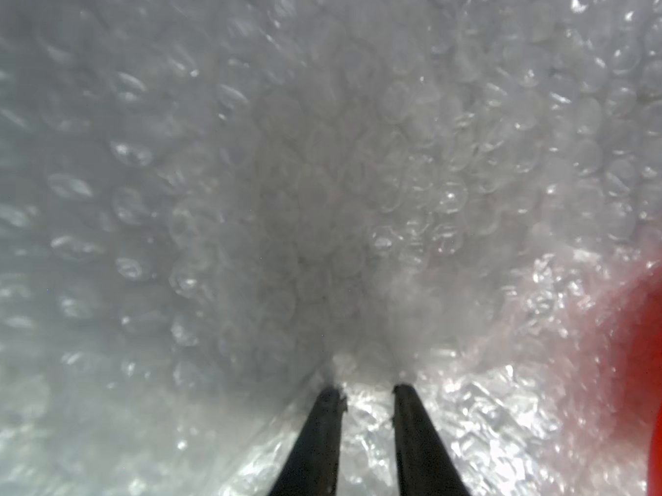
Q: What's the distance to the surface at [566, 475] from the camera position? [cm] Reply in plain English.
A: Measured from the camera, the surface at [566, 475] is 10.9 centimetres away.
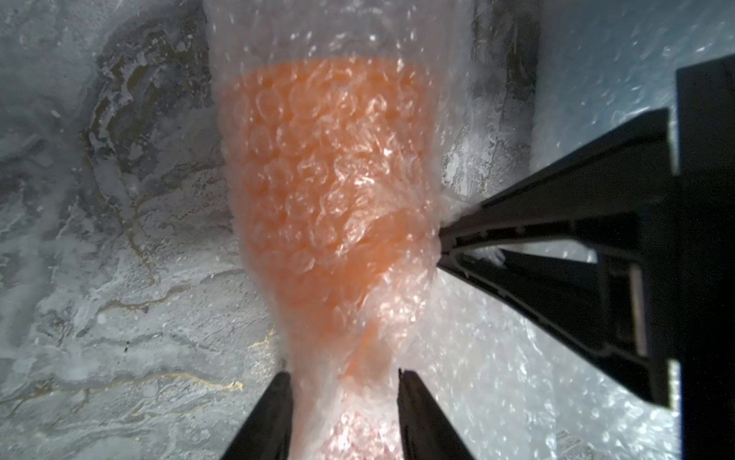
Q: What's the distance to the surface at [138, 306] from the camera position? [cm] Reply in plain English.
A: Measured from the camera, the surface at [138, 306] is 15.4 centimetres away.
